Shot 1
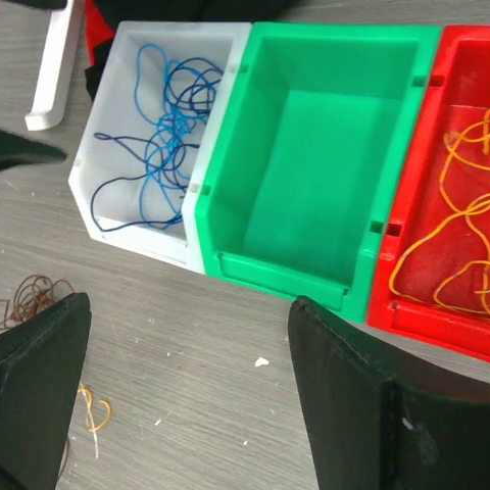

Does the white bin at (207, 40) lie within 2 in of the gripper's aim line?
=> Yes
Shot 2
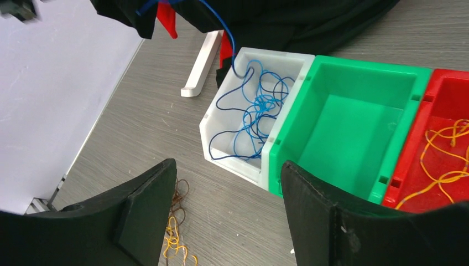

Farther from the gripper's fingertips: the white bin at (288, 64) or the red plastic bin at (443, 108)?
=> The red plastic bin
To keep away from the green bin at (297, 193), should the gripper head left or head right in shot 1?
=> Left
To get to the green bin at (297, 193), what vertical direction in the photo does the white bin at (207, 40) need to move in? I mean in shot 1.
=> Down
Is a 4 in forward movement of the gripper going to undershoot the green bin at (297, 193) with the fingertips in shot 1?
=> Yes
